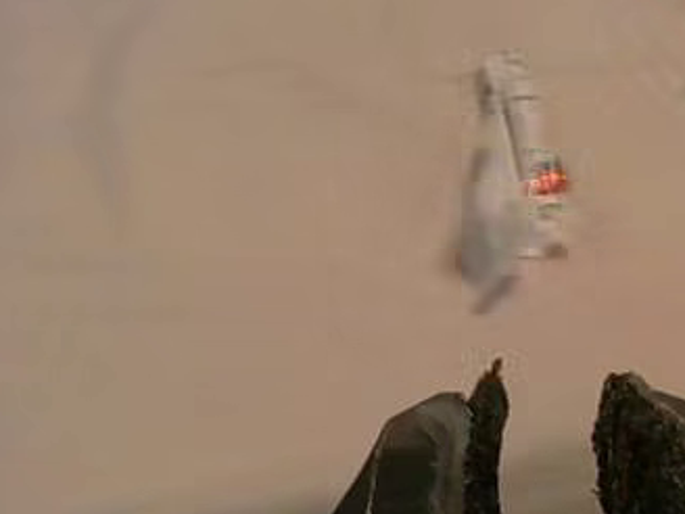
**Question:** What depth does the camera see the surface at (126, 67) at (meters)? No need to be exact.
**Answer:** roughly 0.53 m

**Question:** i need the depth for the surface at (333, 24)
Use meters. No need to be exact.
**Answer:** roughly 0.55 m

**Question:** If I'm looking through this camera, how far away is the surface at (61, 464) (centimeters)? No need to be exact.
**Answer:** roughly 39 cm

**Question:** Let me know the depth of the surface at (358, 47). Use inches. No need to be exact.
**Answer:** roughly 21 in

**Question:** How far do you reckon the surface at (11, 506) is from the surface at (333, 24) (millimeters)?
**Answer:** roughly 336 mm

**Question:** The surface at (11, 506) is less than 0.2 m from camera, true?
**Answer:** no

